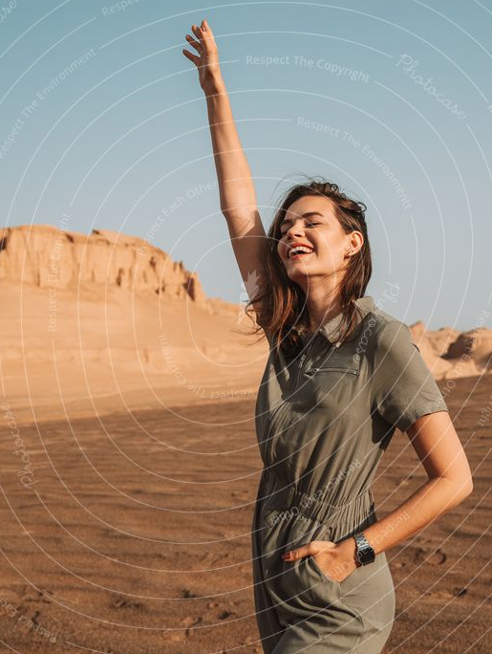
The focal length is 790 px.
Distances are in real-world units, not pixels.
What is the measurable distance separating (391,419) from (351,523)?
304 millimetres

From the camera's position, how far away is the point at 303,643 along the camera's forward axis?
6.81 feet

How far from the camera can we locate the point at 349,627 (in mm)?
2093

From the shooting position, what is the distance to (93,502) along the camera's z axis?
787 cm

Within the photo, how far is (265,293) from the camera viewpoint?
260 centimetres

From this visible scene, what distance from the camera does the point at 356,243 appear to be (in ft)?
7.91

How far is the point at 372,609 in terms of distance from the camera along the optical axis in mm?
2126

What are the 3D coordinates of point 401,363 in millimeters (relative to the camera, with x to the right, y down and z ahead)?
(401, 95, 2041)

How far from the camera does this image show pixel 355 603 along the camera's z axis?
2100mm

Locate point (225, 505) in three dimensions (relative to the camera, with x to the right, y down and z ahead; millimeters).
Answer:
(-186, 1656, 7371)

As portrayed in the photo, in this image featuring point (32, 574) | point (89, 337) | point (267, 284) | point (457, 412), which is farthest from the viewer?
point (89, 337)

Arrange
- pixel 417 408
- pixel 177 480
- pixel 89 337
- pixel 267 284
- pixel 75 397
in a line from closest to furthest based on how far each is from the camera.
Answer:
pixel 417 408 < pixel 267 284 < pixel 177 480 < pixel 75 397 < pixel 89 337

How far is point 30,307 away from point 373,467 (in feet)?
228

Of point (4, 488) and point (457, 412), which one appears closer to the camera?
point (4, 488)

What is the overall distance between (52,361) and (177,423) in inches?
1042

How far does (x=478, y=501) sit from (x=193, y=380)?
3353cm

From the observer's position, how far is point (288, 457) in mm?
2142

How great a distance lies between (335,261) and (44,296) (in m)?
74.7

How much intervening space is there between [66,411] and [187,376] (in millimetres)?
22006

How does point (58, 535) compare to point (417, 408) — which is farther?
point (58, 535)

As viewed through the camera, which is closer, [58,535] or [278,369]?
[278,369]

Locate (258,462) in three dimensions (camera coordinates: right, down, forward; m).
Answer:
(0.14, 1.55, 9.12)

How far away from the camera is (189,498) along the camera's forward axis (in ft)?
25.6
